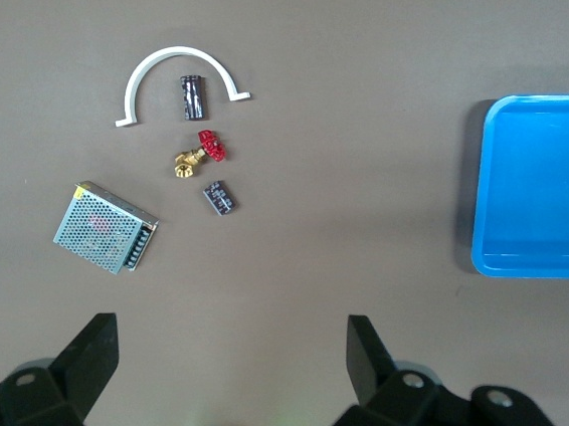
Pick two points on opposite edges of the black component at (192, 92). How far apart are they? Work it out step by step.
Real span ~ 6.2 cm
Edges: (190, 76), (196, 120)
Span in pixels = sqrt((196 - 190)**2 + (120 - 76)**2) = 44 px
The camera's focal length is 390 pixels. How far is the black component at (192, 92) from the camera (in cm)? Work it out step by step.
Distance = focal length * real span / span in pixels = 390 * 6.2 / 44 = 55.0 cm
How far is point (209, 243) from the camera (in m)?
0.618
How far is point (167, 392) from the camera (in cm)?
66.9
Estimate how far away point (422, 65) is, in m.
0.556
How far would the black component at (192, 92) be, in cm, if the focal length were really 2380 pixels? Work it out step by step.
Distance = focal length * real span / span in pixels = 2380 * 6.2 / 44 = 335.4 cm
